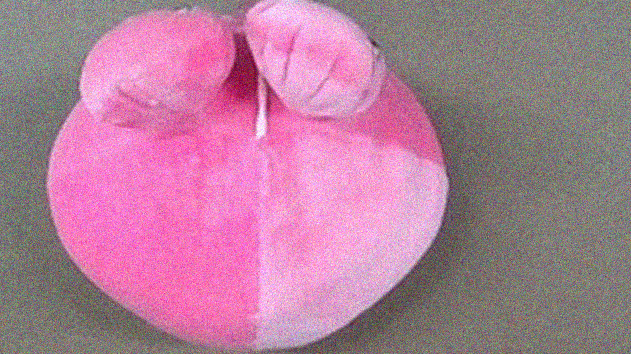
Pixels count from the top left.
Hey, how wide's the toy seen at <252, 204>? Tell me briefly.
It's about 18.4 cm across.
